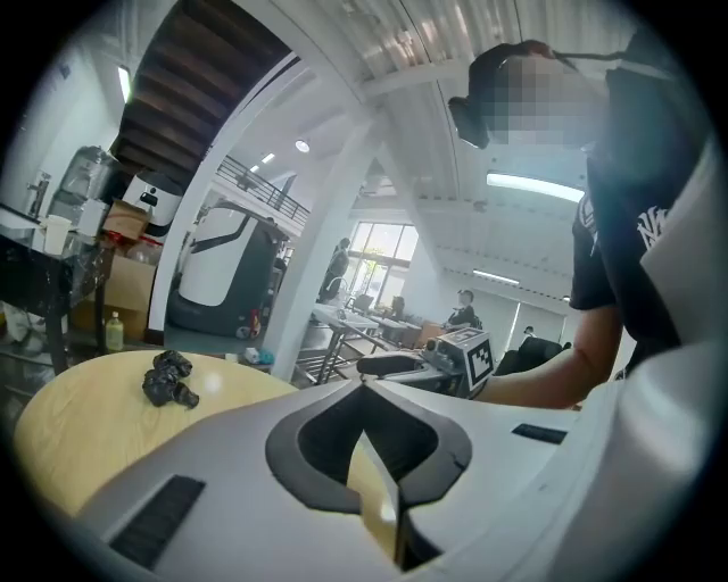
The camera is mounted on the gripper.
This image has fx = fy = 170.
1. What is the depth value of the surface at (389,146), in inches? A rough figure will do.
Around 61 in
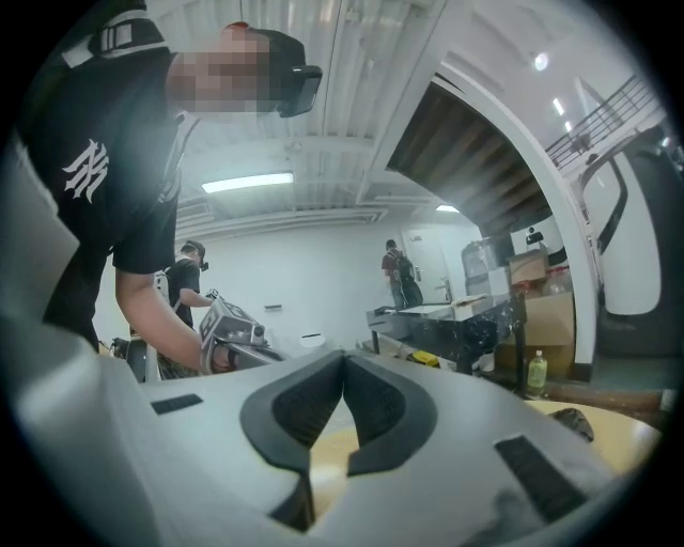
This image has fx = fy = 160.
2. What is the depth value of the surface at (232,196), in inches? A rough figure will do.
Around 88 in
